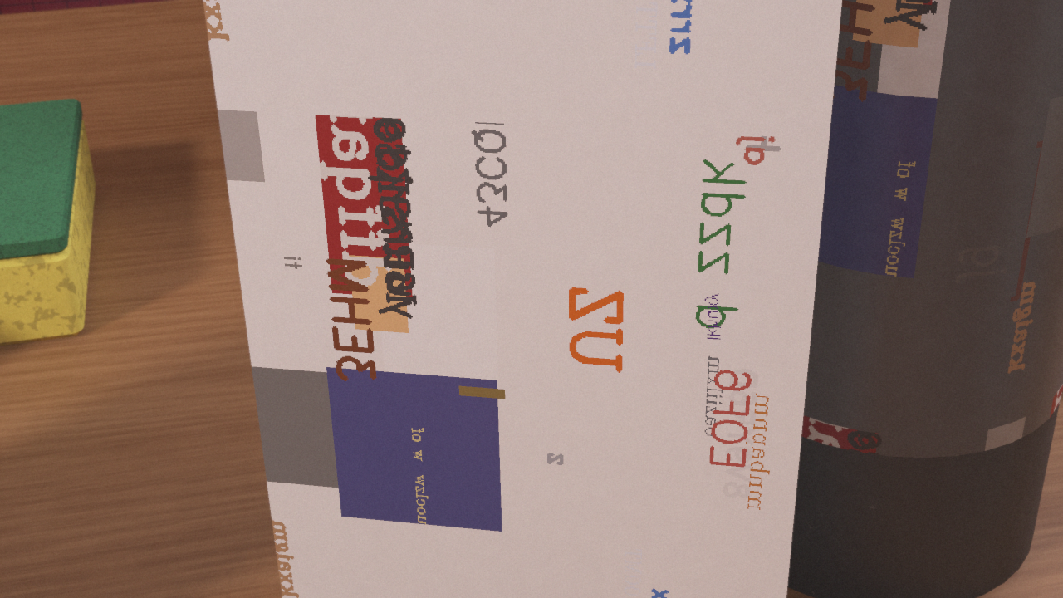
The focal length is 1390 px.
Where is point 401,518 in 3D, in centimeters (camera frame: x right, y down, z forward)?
(-2.3, 3.9, 25.0)

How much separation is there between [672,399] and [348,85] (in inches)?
2.86

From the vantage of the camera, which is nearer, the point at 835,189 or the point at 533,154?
the point at 533,154

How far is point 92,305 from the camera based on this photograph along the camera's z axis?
0.423 meters

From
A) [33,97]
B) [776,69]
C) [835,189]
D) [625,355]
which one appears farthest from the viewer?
[33,97]

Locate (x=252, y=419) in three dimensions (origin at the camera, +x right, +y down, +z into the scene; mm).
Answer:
(-73, 32, 367)

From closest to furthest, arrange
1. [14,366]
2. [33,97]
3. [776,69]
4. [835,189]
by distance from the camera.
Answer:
[776,69] → [835,189] → [14,366] → [33,97]

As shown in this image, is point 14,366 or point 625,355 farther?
point 14,366

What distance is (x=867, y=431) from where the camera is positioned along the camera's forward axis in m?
0.278

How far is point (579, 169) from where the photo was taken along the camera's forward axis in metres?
0.211

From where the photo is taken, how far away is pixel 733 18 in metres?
0.196

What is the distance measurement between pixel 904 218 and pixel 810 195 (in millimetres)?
55

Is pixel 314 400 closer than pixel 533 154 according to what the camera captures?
No

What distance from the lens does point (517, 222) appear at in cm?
21.8

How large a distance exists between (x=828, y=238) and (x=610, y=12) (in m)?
0.084

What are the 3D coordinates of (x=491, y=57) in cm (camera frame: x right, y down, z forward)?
(-0.6, -3.6, 20.5)

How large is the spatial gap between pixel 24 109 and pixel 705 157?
1.107ft

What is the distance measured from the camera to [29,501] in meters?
0.337

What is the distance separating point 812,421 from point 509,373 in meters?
0.081

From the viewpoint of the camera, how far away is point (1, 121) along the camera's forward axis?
46.6 centimetres

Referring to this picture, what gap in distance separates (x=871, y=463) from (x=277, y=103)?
142 mm

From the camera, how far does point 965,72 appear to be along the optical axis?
24.0 centimetres

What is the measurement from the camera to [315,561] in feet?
0.848
